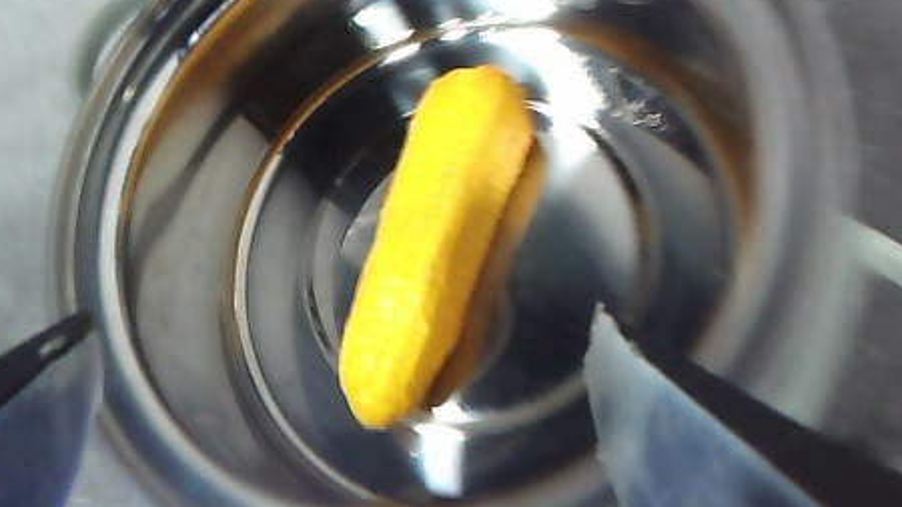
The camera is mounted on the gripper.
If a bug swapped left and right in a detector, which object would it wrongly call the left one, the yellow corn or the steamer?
the yellow corn
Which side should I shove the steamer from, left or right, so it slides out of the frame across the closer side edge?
right
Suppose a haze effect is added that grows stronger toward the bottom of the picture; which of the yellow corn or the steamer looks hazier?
the yellow corn
